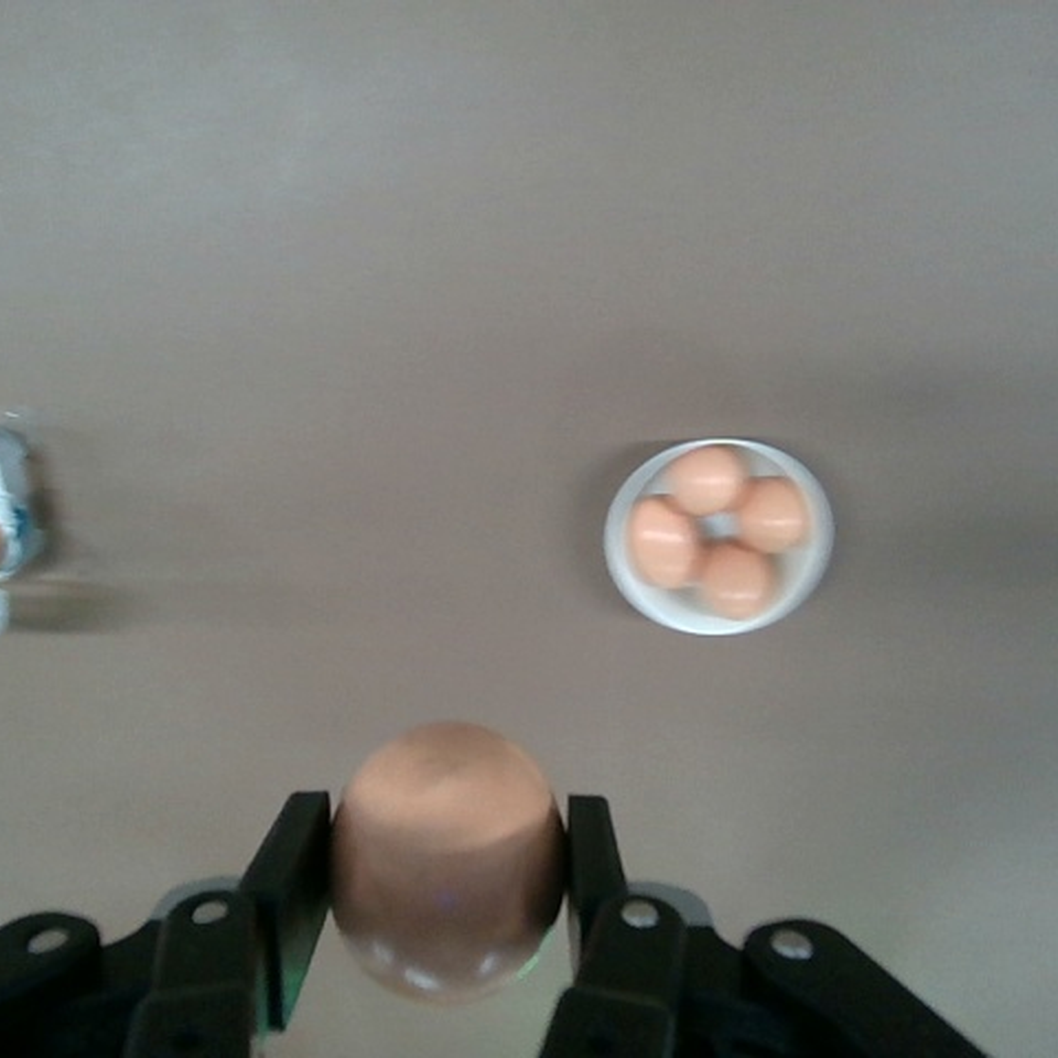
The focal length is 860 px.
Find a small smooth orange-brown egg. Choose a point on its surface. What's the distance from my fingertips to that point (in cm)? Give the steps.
Where the fingertips would meet: pixel (451, 843), depth ≈ 16.4 cm
Small smooth orange-brown egg: pixel (448, 860), depth ≈ 14.5 cm
Forward = object depth - fingertip depth = 14.5 - 16.4 = -1.9 cm
Right of the fingertips ≈ 0.1 cm
Down from the fingertips ≈ -0.4 cm
Distance = √(forward² + right² + down²) = √((-1.9)² + 0.1² + (-0.4)²) = 1.9 cm
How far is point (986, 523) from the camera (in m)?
0.512
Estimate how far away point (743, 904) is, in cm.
63.5
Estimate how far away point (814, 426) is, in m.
0.501
